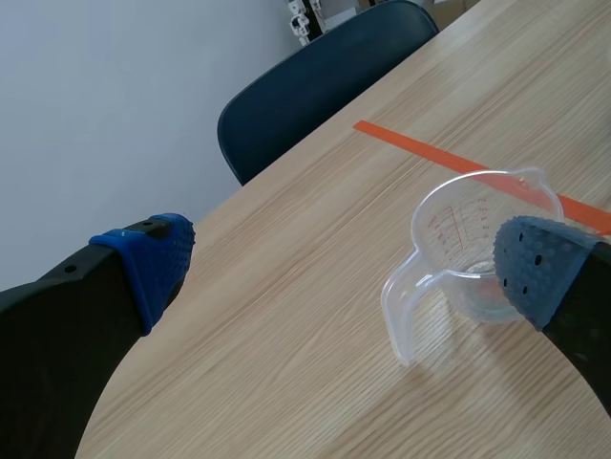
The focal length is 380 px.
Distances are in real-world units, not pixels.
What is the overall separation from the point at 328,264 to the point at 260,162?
306mm

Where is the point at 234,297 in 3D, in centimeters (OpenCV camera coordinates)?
(-8.6, 7.1, 43.5)

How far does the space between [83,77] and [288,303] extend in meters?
0.970

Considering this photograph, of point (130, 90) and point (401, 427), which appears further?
point (130, 90)

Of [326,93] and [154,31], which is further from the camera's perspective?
[154,31]

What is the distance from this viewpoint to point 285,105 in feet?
2.125

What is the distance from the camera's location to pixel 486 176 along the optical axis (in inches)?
10.75

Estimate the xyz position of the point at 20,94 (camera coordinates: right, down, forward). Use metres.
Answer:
(-0.678, -0.334, 0.873)

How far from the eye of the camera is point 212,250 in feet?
1.697

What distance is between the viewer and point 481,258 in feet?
1.076

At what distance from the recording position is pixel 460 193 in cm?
28.7

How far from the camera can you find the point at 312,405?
31.0cm

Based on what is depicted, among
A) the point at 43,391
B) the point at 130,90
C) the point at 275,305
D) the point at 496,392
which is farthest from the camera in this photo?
the point at 130,90

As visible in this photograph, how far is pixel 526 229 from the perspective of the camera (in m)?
0.094

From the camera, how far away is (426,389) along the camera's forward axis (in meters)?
0.280

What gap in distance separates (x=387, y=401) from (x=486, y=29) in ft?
1.928

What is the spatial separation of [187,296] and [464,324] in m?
0.328

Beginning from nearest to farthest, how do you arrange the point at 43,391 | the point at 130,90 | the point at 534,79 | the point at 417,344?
the point at 43,391
the point at 417,344
the point at 534,79
the point at 130,90

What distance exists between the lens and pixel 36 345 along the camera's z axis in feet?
0.202

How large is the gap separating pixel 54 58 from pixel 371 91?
0.837 m

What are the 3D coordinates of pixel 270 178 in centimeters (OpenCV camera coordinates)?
(-5.8, -8.8, 57.4)

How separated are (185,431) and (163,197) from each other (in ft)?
3.164

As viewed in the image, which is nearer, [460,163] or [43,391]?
[43,391]
